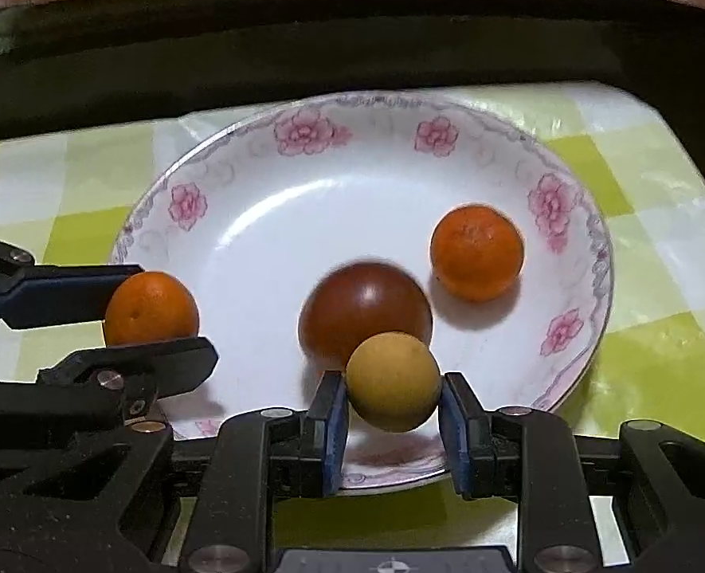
Question: Locate an orange and estimate the distance from the camera (cm). Not visible? Then just say can't see it.
Answer: (152,308), 16.8 centimetres

Question: Estimate the distance from the camera to the dark red round fruit. Not visible? Then just say can't see it.
Answer: 17.3 centimetres

Question: Locate a small tan round fruit and estimate the distance from the camera (cm). Not visible? Then just say can't see it.
Answer: (393,380), 13.9 centimetres

